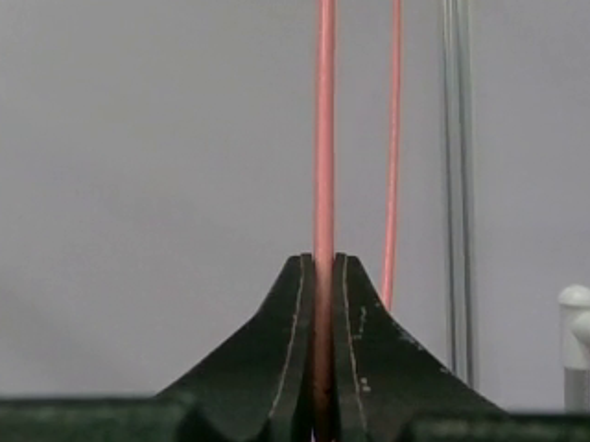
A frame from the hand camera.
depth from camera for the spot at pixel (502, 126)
Estimated at 90.0 centimeters.

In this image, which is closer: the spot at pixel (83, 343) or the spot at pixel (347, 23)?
The spot at pixel (83, 343) sits closer.

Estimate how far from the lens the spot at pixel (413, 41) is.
About 94.0 centimeters.

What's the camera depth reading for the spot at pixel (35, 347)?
I'd say 72.1 centimeters.

